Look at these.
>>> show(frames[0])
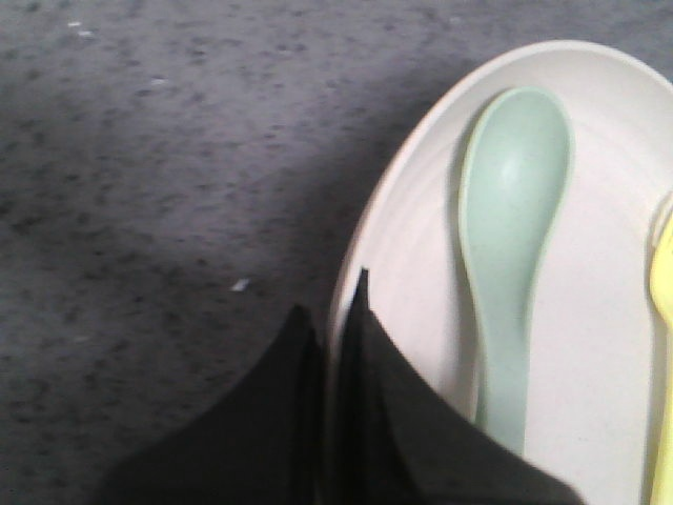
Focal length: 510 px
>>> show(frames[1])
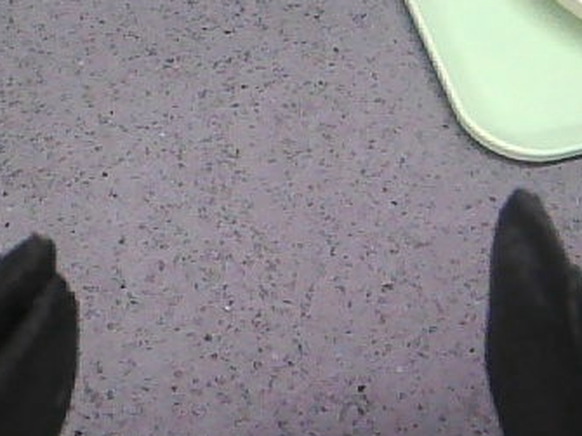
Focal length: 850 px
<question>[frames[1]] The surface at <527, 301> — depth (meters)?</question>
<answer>0.102</answer>
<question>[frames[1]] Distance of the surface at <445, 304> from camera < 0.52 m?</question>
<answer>yep</answer>
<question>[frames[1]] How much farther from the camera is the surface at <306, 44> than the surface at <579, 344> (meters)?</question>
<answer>0.306</answer>
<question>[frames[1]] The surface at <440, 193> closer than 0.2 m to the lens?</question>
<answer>nope</answer>
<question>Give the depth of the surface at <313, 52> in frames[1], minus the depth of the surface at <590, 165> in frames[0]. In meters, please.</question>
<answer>0.197</answer>
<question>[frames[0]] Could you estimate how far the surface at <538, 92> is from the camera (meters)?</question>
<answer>0.172</answer>
